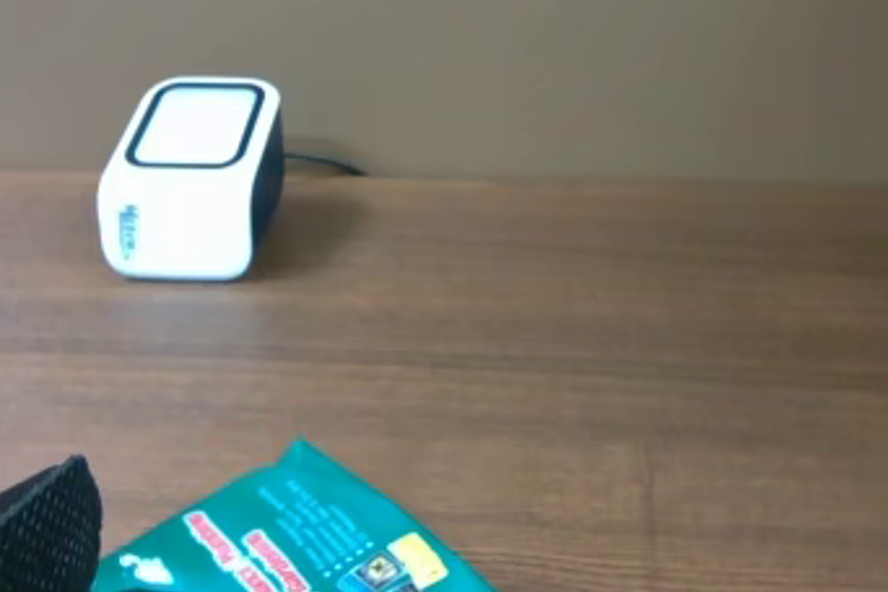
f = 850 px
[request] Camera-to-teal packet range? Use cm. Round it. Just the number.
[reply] 28
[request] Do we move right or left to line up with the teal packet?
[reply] left
